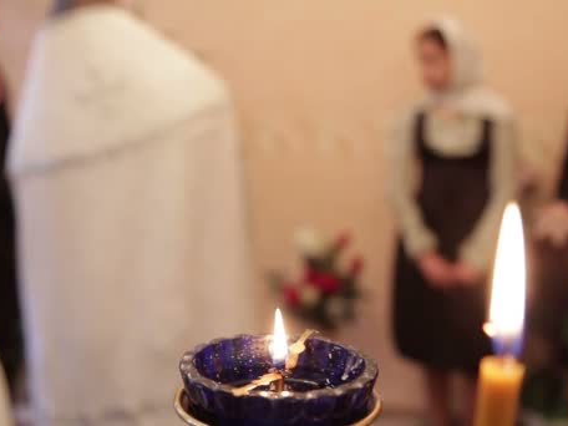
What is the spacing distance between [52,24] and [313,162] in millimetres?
1337

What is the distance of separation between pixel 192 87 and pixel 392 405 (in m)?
1.68

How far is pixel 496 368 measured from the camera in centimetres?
35

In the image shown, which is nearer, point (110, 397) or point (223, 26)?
point (110, 397)

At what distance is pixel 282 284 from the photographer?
2.84m

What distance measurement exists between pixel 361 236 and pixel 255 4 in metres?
0.86

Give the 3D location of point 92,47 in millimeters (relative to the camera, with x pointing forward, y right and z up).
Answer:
(1583, -374, 323)

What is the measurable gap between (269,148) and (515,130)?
876 mm

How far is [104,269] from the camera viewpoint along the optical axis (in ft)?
5.31

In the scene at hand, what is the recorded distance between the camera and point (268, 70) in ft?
9.08

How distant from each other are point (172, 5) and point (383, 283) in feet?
3.92

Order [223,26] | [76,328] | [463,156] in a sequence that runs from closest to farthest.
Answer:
[76,328], [463,156], [223,26]

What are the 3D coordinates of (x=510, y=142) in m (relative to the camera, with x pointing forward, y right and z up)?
(2.28, 0.63, 0.20)

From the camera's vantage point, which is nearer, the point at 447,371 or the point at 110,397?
the point at 110,397

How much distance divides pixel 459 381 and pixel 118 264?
1.57 m

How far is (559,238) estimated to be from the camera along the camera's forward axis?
2.23 m

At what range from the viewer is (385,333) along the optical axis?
2.86 metres

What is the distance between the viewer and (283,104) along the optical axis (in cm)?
278

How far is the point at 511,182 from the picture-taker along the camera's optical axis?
2.27 metres

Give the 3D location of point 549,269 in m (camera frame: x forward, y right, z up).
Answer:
(2.29, 0.74, -0.16)

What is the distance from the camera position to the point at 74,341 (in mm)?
1651

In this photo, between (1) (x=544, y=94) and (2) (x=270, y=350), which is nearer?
(2) (x=270, y=350)

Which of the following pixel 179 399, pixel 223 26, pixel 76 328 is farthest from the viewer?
pixel 223 26
